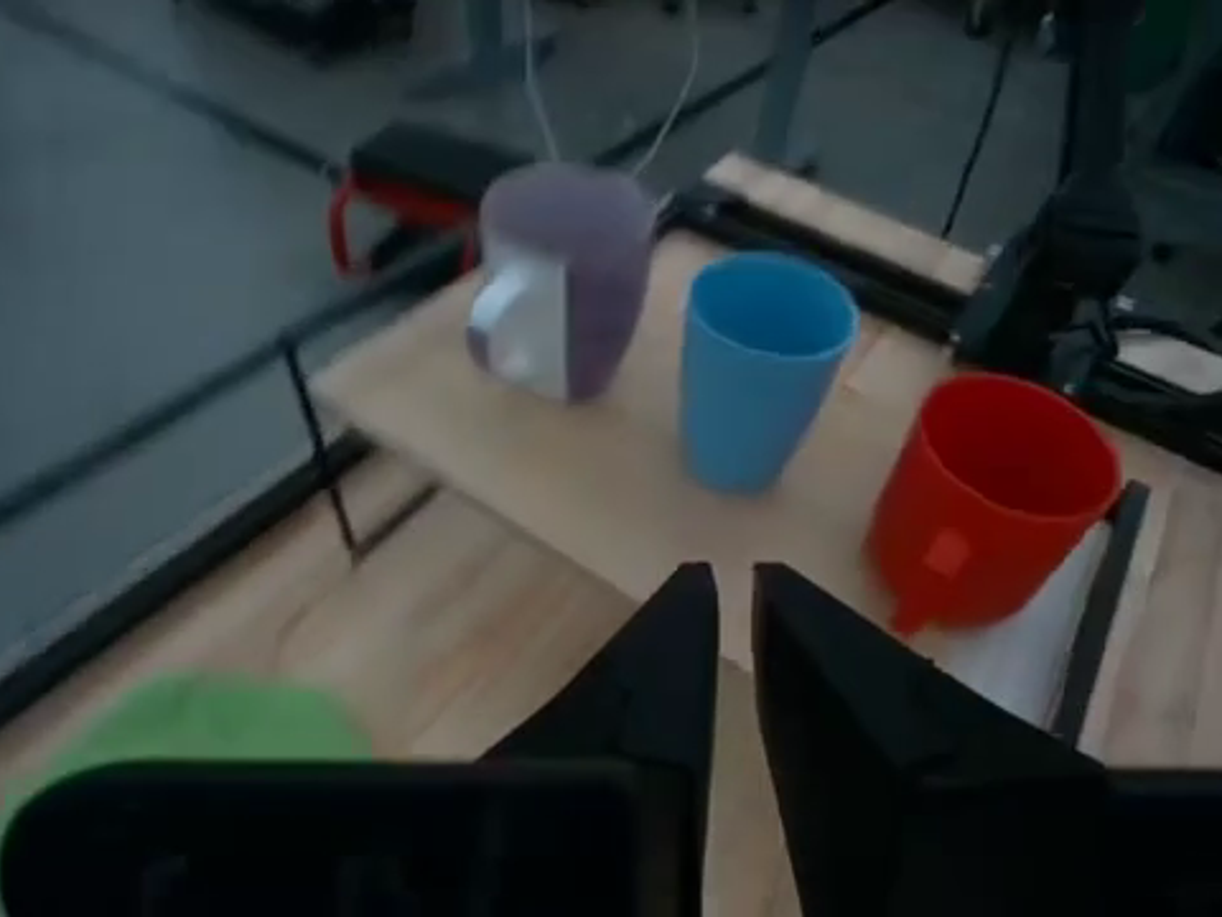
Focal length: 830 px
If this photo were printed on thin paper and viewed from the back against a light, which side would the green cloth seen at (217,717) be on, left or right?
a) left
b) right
b)
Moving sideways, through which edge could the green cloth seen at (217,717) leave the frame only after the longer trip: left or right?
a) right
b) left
a)
